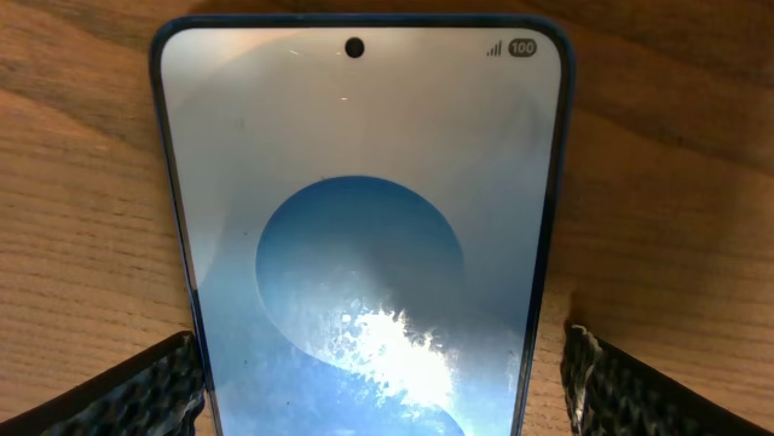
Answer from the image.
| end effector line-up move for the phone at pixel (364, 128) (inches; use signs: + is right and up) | (-0.2, +2.1) |
